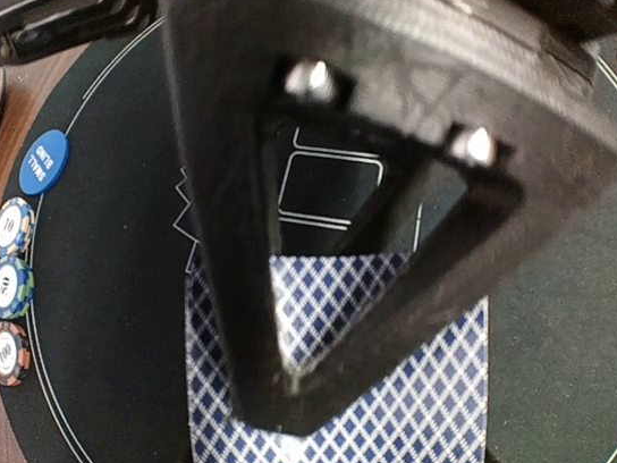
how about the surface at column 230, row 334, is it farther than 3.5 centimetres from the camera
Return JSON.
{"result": true}

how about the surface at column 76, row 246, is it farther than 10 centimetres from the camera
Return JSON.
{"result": true}

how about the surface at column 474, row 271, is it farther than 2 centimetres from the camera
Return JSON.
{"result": true}

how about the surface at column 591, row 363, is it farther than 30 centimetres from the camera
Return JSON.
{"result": false}

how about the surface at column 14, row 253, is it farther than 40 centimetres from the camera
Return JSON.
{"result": false}

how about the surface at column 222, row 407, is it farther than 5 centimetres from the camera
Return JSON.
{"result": true}

